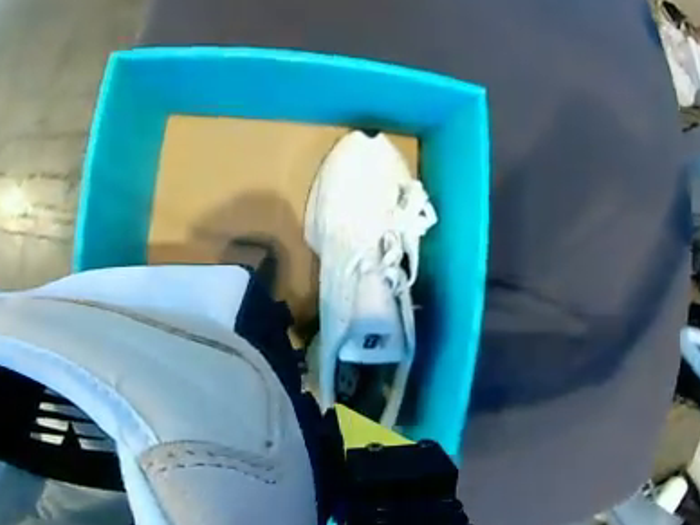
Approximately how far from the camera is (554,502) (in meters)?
0.485

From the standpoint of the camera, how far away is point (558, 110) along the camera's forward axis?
45.8cm

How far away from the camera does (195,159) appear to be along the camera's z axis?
35.9 centimetres

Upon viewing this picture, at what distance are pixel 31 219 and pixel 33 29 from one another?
2.737 ft

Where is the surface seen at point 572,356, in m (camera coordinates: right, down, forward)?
(0.324, 0.132, 0.471)

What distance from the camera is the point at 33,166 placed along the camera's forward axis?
0.956 metres

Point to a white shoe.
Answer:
(91, 397)

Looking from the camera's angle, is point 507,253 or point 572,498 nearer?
point 507,253

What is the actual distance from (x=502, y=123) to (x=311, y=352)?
36.1 cm

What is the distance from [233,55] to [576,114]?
0.487 metres

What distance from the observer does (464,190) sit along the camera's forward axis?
30.4 cm

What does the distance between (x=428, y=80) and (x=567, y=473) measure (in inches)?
24.08

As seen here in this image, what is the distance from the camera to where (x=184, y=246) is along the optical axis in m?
0.359

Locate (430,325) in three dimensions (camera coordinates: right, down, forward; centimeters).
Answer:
(7.6, 5.9, 35.2)

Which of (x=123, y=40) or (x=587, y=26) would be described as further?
(x=123, y=40)

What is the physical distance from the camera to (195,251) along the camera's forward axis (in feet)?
1.188

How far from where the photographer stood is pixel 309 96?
31.3 cm
